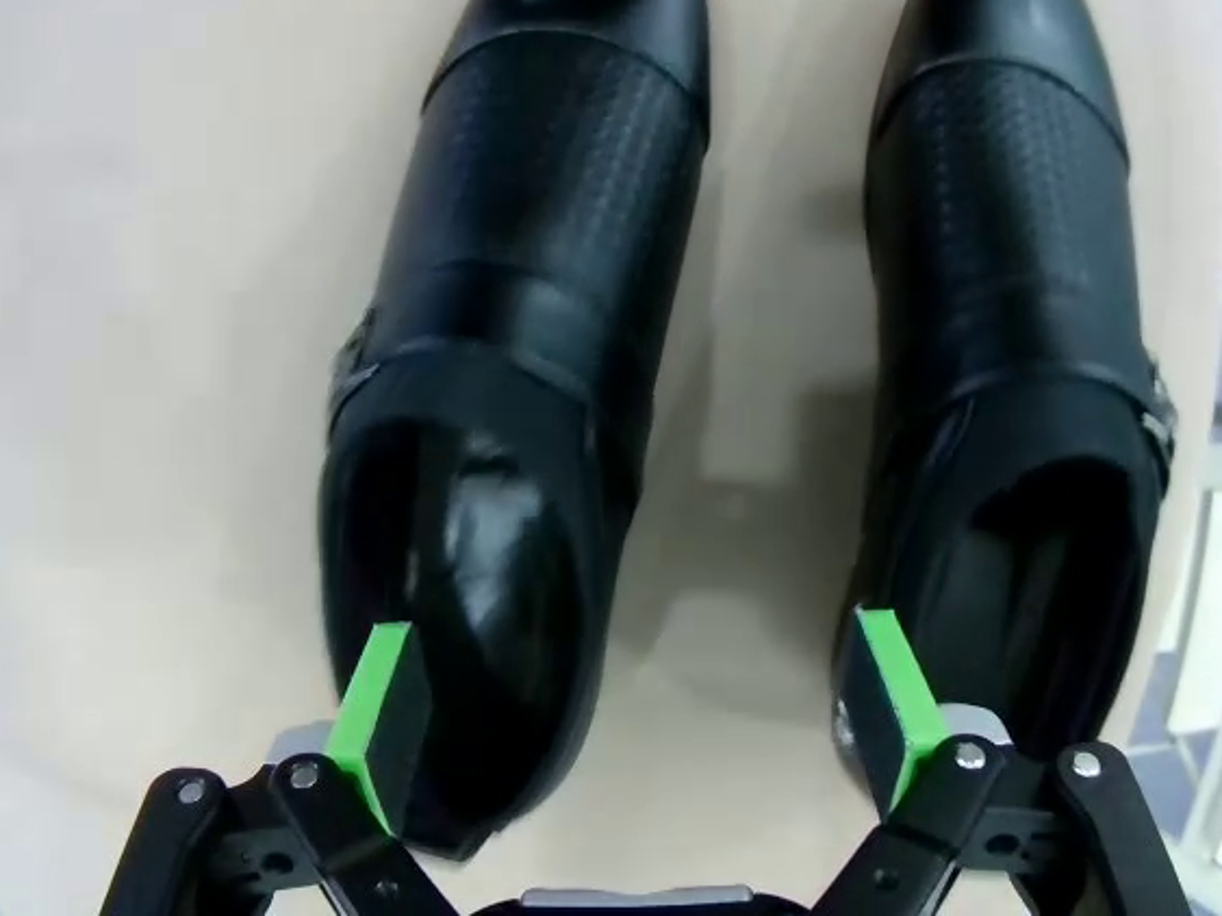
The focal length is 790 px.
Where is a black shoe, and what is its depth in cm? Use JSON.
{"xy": [495, 378], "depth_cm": 15.4}
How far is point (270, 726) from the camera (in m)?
0.271
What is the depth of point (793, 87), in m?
0.229
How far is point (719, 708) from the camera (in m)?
0.254
